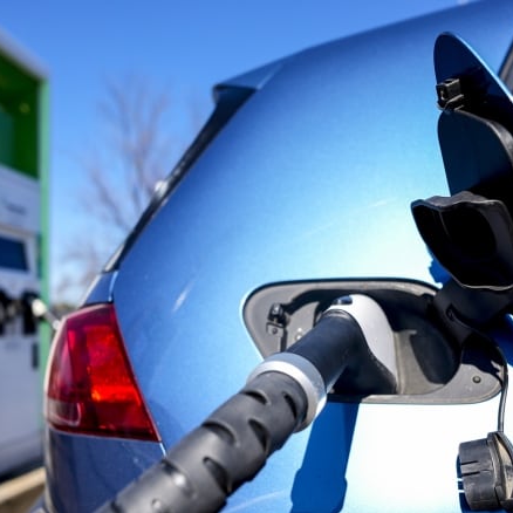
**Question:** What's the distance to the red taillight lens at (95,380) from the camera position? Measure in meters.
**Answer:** 1.26 meters

